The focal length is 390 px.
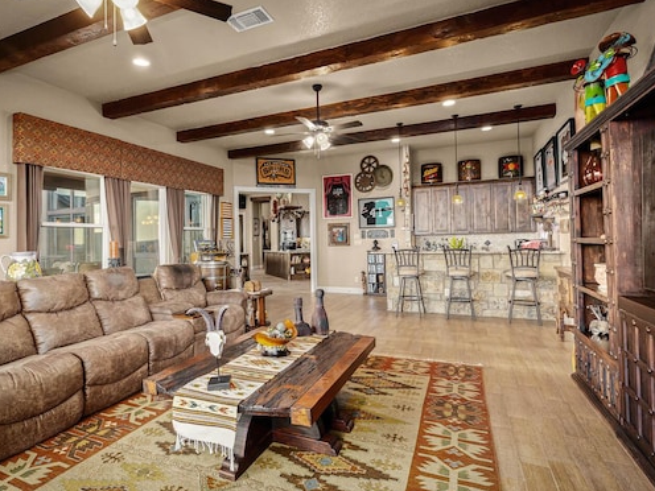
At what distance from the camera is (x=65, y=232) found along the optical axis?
4.43 meters

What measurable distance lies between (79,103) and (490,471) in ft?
17.6

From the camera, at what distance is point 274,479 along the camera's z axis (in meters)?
1.93

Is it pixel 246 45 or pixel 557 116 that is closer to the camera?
pixel 246 45

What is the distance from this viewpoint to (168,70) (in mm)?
3920

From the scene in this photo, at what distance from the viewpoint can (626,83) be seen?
98.0 inches

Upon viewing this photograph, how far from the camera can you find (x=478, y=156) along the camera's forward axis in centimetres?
801

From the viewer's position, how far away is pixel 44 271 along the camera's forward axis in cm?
412

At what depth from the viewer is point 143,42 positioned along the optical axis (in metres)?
2.47

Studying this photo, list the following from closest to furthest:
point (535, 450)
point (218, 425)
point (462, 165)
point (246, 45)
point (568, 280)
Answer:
point (218, 425)
point (535, 450)
point (246, 45)
point (568, 280)
point (462, 165)

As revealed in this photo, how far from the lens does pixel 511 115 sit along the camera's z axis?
6023 mm

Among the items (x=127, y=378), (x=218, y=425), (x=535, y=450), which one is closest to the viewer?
(x=218, y=425)

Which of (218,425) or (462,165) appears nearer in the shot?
(218,425)

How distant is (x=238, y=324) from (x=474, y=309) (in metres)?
3.58

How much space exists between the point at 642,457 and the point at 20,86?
579 cm

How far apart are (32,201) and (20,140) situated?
63 centimetres

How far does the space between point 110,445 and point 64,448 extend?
259 mm

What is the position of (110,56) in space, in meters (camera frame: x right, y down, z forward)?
(-2.12, -1.85, 3.51)

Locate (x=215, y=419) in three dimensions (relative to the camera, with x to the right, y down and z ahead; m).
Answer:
(-0.55, 0.85, 1.89)

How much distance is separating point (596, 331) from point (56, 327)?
394 cm

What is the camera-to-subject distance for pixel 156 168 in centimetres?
557

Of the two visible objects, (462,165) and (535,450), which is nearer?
(535,450)

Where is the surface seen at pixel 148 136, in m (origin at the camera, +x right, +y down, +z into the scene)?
(-2.73, -1.66, 5.58)
